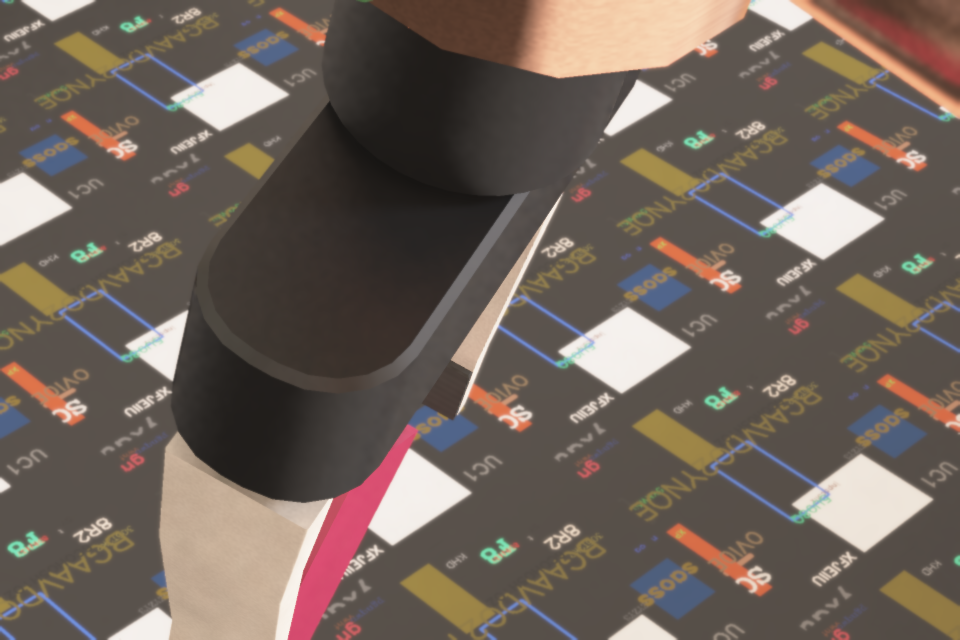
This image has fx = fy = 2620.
estimated depth of pixel 545,428 ... 2.23 m
camera-to-pixel 256,525 distance ... 0.47 m
pixel 632,110 depth (from camera) ... 2.60 m
pixel 859,14 camera range ... 0.27 m
